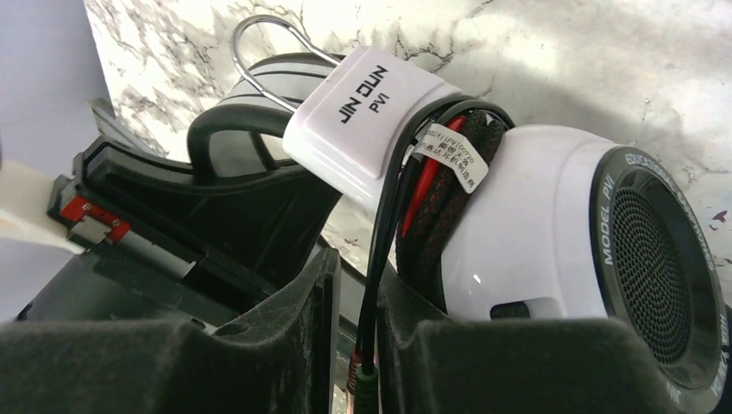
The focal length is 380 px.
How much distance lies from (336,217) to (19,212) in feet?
0.59

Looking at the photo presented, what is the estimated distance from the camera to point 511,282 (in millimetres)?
102

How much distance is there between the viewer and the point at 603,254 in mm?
96

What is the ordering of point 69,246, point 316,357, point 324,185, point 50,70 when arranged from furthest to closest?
point 50,70 > point 324,185 > point 69,246 > point 316,357

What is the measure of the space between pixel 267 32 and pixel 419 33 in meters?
0.11

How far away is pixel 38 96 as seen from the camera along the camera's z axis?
433 mm

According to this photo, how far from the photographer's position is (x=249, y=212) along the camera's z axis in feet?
0.58

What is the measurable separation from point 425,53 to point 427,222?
99mm

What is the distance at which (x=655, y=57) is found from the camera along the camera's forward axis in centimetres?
12.7

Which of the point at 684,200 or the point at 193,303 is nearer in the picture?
the point at 684,200

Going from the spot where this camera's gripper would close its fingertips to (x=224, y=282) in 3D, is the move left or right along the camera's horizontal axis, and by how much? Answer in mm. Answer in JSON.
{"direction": "left", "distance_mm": 59}

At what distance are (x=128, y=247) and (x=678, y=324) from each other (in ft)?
0.62

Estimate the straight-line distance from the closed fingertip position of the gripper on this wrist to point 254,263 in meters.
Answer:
0.06

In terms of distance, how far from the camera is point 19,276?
0.51 m

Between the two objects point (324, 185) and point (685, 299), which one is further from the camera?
point (324, 185)

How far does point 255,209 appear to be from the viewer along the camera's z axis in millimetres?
179

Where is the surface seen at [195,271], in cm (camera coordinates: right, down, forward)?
(-7.2, 2.6, 15.6)

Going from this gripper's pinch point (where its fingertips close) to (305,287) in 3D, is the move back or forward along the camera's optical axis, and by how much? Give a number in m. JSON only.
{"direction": "back", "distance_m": 0.049}

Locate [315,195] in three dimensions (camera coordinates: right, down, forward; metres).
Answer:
(-0.028, -0.007, 0.200)

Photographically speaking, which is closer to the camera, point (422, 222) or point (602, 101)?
point (422, 222)

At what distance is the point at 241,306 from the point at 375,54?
0.405ft

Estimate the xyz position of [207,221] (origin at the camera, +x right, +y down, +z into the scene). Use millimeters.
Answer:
(-70, 5, 163)

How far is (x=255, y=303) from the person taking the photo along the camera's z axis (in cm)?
17.8

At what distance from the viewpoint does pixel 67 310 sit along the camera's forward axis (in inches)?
5.69

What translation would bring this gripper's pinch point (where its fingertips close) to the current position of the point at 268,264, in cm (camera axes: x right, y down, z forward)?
(-4.4, 0.8, 3.4)

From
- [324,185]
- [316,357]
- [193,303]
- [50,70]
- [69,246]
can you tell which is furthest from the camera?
[50,70]

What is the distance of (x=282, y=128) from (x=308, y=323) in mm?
71
